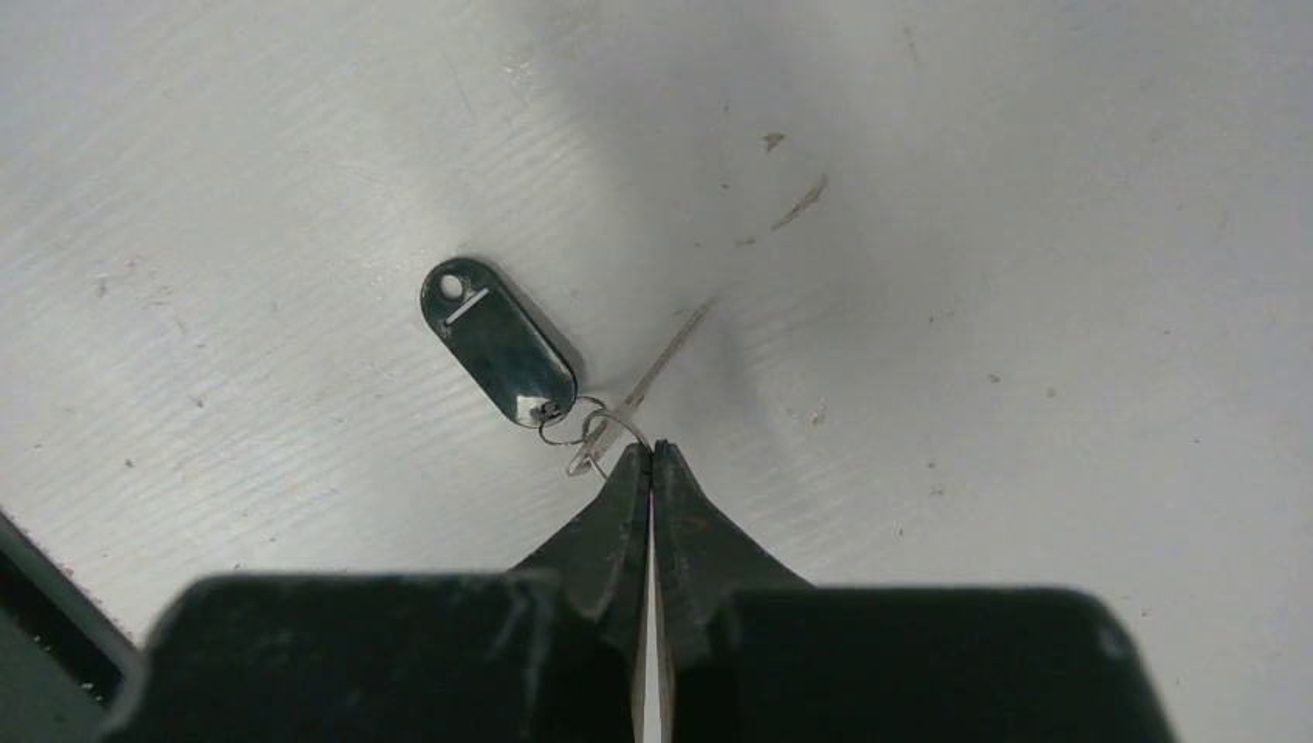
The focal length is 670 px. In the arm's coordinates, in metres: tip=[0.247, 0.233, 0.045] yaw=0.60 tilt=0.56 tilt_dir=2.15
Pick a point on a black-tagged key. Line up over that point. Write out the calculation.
Black-tagged key: pixel (593, 452)
Going straight down, the gripper lands at: (652, 409)
Offset right in the image ≈ -0.016 m
Offset up in the image ≈ -0.012 m
Image right, in the arm's axes = (cos(yaw), sin(yaw)) = (cos(0.60), sin(0.60)) = (0.825, 0.565)
Image up, in the arm's axes = (-sin(yaw), cos(yaw)) = (-0.565, 0.825)
Move = offset right × image right + offset up × image up = -0.016 × (0.825, 0.565) + (-0.012) × (-0.565, 0.825) = (-0.006, -0.019) m
New position = tip + move = (0.247, 0.233) + (-0.006, -0.019) = (0.241, 0.214) m
Length of the move = √((-0.006)² + (-0.019)²) = 0.01992 m
Lined up already (within 0.02 m)? 0.01992 < 0.02, so yes
